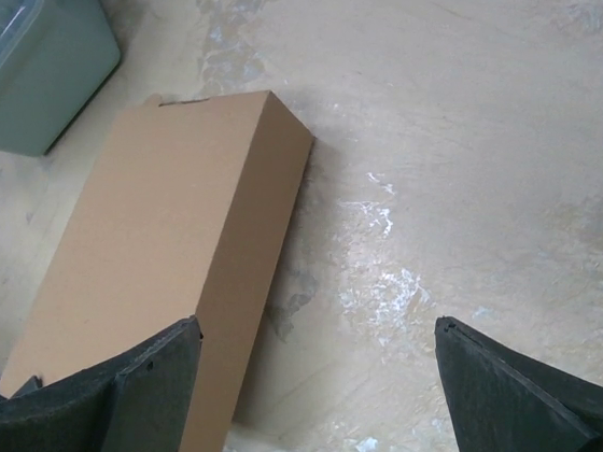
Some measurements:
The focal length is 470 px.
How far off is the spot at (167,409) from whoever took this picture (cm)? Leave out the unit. 12
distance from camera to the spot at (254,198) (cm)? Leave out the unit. 33
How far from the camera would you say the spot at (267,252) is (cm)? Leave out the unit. 35
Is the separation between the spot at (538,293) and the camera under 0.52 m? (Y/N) Y
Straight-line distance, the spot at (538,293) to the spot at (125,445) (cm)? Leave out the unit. 25
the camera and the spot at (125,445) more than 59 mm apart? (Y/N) Y
